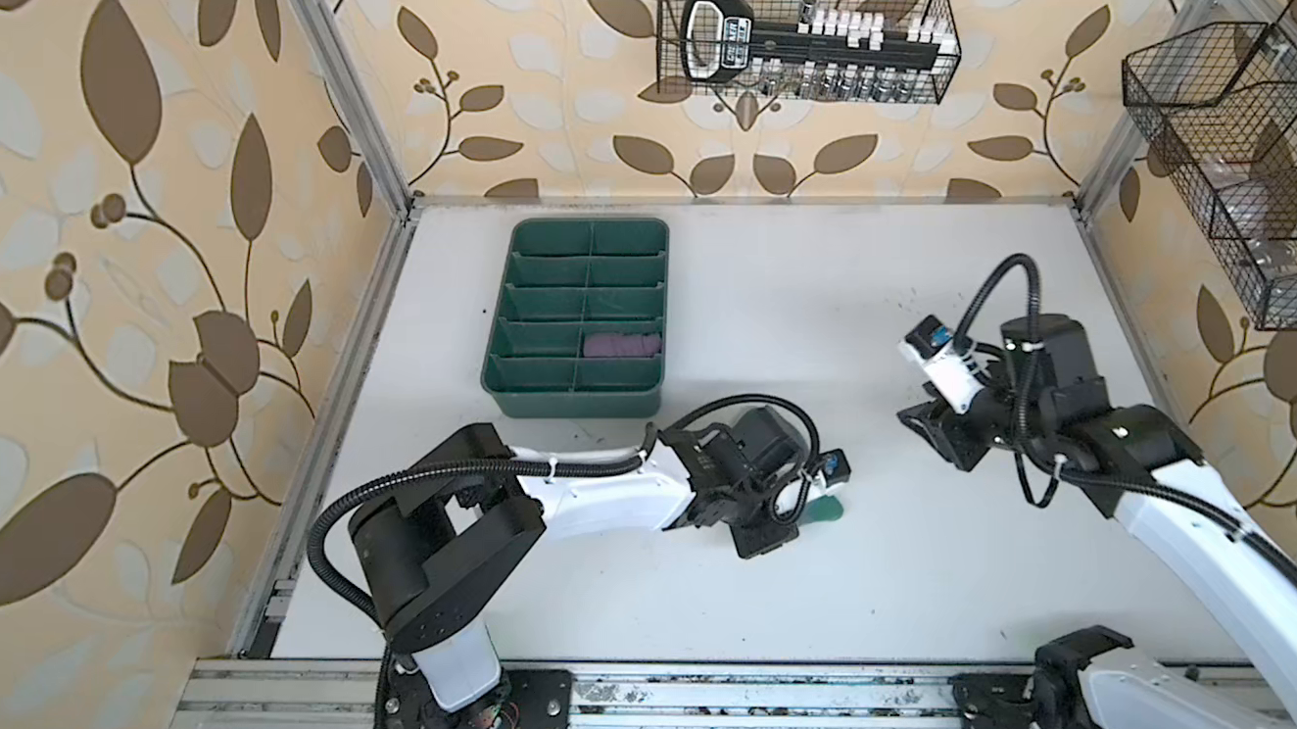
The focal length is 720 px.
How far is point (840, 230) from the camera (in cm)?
121.6
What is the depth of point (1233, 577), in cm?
46.1
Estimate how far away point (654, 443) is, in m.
0.625
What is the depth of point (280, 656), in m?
0.797
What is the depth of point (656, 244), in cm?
108.5
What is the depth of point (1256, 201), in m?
0.806
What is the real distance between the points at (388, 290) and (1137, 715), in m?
1.066
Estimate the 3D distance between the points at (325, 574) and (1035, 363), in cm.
55.5
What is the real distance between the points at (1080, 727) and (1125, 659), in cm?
8.1
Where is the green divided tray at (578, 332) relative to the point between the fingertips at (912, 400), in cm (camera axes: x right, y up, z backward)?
-40.2, 6.1, -18.1
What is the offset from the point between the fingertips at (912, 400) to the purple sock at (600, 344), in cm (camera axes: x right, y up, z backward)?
-37.1, 4.5, -18.1
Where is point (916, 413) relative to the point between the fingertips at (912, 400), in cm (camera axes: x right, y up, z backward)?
-2.0, 0.0, 8.0
